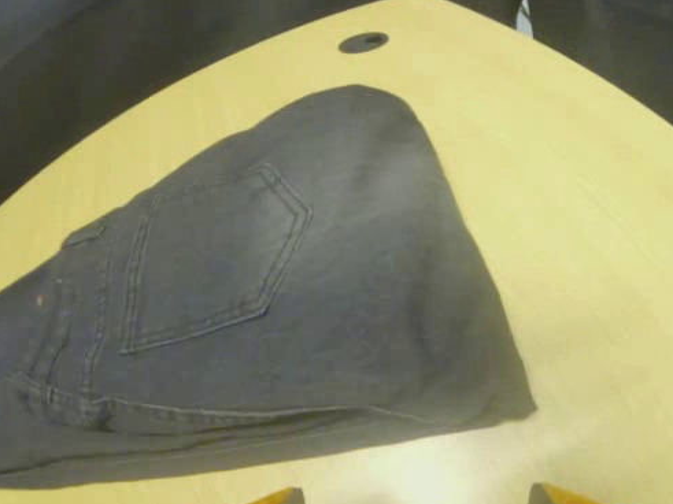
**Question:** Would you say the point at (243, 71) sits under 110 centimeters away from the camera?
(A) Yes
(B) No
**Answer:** A

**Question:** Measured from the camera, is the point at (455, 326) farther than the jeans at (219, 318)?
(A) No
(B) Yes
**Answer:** A

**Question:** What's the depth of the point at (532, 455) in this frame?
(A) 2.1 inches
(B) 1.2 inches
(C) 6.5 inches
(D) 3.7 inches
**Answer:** C

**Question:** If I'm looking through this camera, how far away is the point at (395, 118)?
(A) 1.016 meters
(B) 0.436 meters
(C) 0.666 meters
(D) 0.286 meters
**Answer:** D

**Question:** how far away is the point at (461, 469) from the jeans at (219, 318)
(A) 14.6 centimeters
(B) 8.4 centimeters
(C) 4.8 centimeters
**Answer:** A

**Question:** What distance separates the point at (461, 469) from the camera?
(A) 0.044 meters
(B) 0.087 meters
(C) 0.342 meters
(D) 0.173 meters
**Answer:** D

